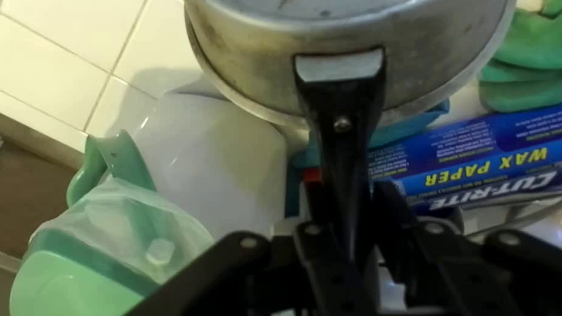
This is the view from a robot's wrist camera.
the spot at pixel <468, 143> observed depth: 38.0 cm
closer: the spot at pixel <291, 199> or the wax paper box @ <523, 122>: the wax paper box @ <523, 122>
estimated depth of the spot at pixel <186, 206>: 30.5 cm
